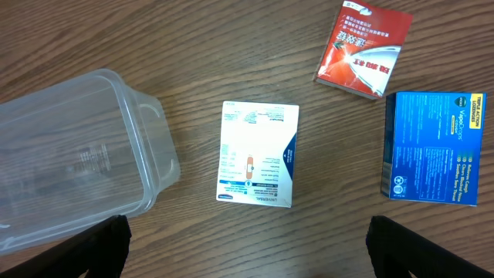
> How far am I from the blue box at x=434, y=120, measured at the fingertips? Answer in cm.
Approximately 25.2 cm.
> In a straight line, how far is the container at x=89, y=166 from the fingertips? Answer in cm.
Approximately 31.2 cm.
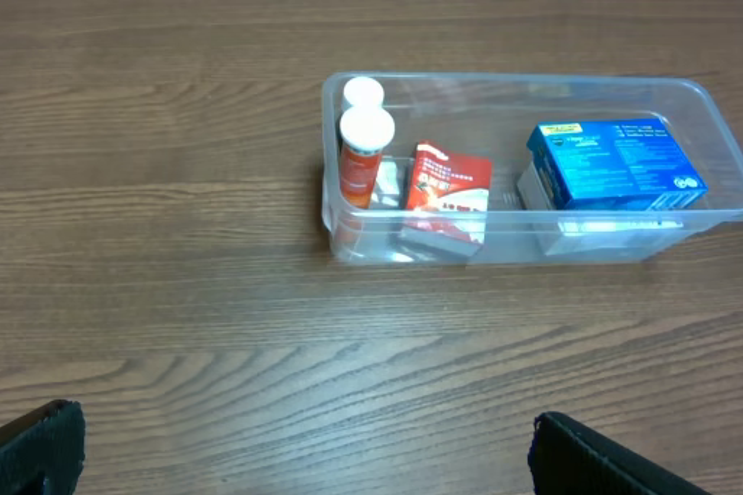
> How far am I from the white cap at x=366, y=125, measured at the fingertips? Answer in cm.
Approximately 23.7 cm.
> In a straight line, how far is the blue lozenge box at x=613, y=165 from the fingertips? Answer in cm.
Approximately 39.6 cm.
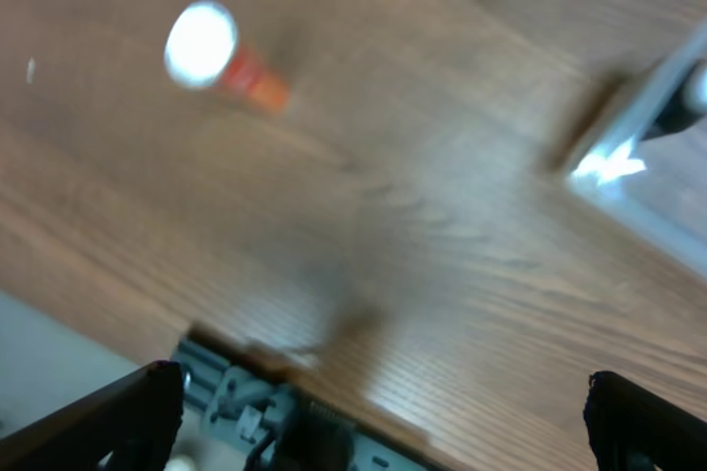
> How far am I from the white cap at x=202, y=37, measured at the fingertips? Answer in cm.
Approximately 20.7 cm.
